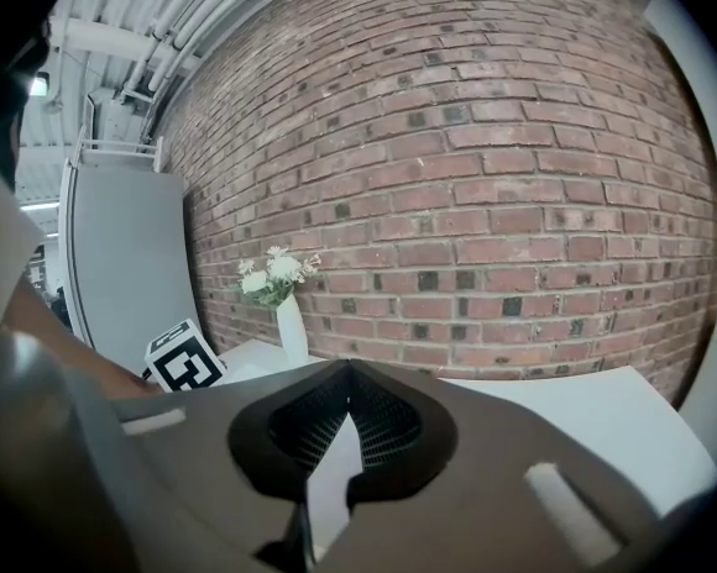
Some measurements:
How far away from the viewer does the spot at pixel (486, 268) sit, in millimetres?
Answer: Estimated at 338 millimetres.
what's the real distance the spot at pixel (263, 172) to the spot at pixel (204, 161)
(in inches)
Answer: approx 19.1 inches
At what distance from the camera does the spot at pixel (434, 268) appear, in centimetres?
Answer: Estimated at 37.8 centimetres.
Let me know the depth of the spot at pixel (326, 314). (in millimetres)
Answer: 507 millimetres from the camera.
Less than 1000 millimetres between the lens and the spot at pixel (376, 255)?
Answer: yes
